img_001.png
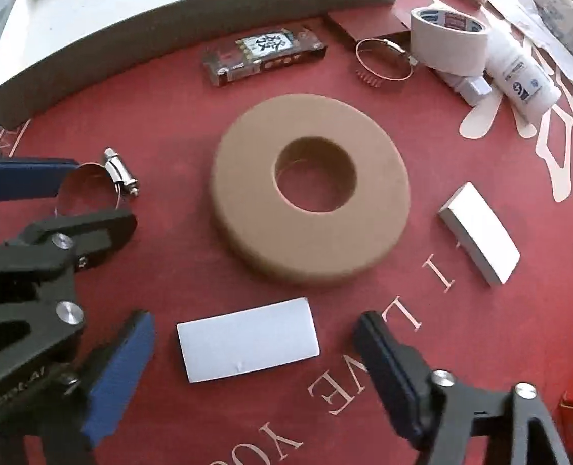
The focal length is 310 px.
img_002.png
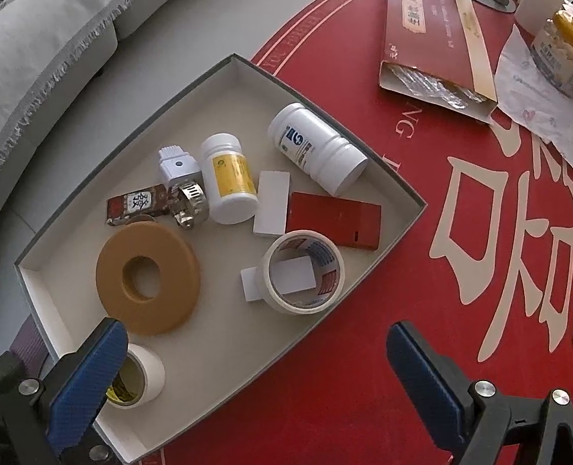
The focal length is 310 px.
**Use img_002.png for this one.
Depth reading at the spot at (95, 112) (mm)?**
807 mm

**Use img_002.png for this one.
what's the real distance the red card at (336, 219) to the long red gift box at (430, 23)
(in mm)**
265 mm

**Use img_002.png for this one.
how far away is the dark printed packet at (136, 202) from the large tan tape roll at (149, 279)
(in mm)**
65 mm

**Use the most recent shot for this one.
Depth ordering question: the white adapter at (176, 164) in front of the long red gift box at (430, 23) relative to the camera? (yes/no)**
yes

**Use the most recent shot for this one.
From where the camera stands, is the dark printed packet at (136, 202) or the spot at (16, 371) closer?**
the dark printed packet at (136, 202)

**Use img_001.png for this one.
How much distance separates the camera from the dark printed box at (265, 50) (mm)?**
145 mm

